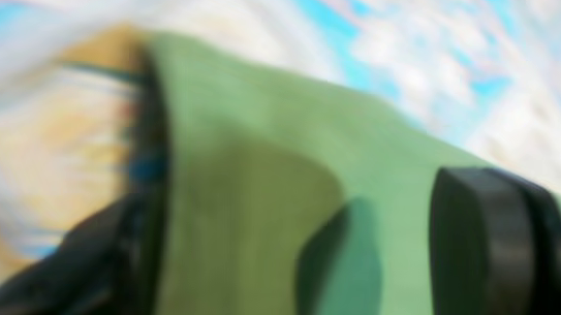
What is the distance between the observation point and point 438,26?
0.542 ft

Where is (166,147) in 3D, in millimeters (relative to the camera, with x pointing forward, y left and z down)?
(117, 22, -2)

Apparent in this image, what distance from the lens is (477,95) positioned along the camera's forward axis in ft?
0.548

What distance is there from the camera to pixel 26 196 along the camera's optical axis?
0.335 ft

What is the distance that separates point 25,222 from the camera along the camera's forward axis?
0.331 ft

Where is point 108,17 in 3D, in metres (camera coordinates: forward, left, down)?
(0.117, 0.032, -0.026)

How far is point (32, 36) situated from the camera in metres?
0.109

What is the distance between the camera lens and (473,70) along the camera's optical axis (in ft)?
0.553

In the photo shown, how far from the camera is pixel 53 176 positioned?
0.344ft

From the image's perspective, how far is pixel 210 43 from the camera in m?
0.127

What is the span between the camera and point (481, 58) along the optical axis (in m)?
0.171
